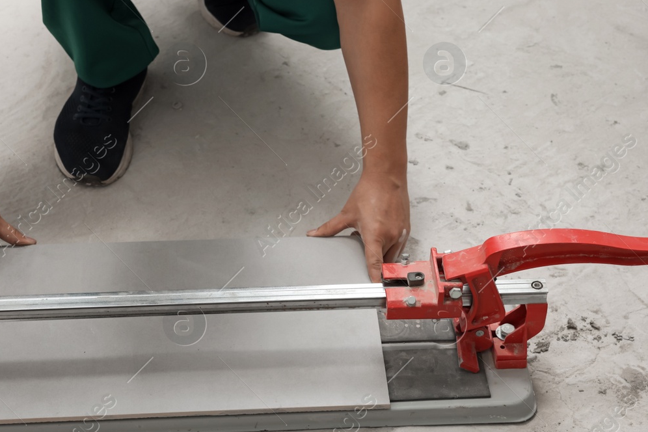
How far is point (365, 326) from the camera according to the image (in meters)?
1.45

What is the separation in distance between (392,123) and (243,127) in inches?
18.4

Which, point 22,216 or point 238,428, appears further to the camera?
point 22,216

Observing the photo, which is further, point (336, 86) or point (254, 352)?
point (336, 86)

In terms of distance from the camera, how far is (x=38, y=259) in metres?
1.51

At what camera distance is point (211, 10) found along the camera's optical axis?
2.05 metres

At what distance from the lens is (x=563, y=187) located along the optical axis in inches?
69.3

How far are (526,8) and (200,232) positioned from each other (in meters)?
1.02

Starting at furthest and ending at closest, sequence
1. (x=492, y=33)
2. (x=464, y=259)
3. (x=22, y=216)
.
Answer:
1. (x=492, y=33)
2. (x=22, y=216)
3. (x=464, y=259)

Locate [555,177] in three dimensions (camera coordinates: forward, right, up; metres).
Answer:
(1.78, 0.46, 0.08)

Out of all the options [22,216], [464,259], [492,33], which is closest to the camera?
[464,259]

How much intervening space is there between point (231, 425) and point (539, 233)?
54 cm

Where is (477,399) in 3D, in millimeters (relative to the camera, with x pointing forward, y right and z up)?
(1383, 237, -281)

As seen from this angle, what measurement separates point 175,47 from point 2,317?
912 mm

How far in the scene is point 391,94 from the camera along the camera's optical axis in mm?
1499

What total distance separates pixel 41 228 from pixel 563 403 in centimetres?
98

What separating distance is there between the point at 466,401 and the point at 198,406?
1.34 feet

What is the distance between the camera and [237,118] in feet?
6.19

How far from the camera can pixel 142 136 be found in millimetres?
1843

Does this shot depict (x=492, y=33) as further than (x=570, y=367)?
Yes

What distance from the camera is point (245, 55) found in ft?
6.61

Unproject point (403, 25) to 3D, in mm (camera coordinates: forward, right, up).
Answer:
(1463, 130, 313)

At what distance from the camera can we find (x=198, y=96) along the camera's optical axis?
1926 mm
